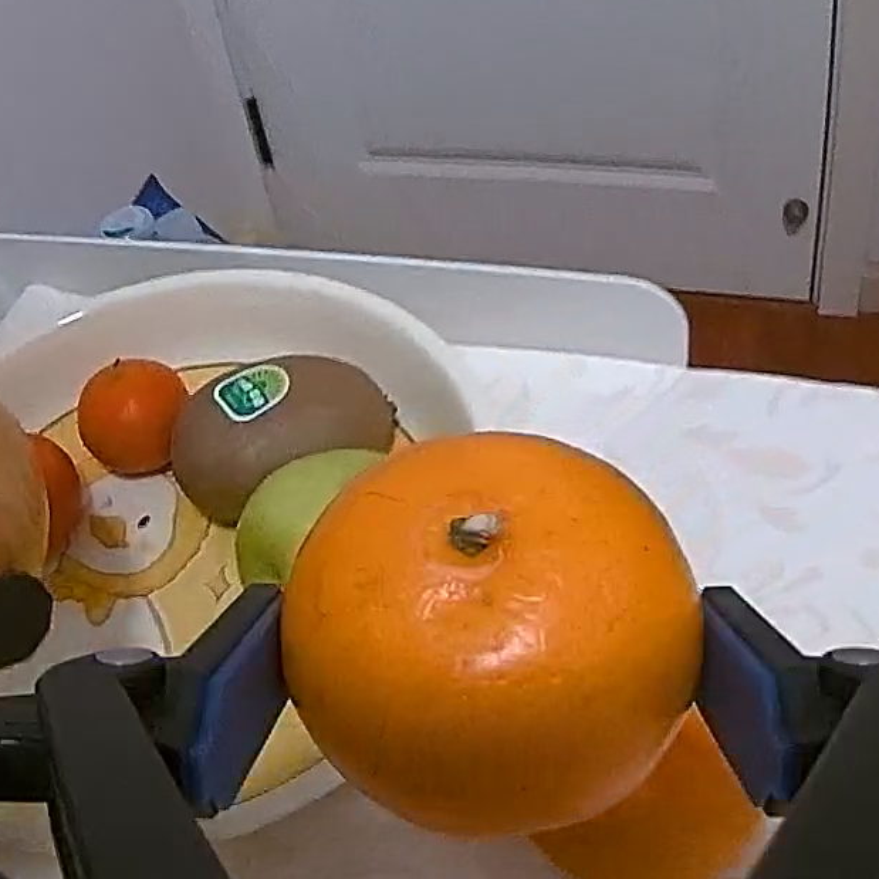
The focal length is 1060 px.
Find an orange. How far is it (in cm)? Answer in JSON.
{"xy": [487, 612], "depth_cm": 11.4}
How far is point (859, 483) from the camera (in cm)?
29.8
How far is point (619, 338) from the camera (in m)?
0.334
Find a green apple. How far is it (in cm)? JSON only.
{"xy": [267, 523], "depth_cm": 25.0}
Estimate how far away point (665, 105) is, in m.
1.267
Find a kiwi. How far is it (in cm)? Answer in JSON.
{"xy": [267, 413], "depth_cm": 29.0}
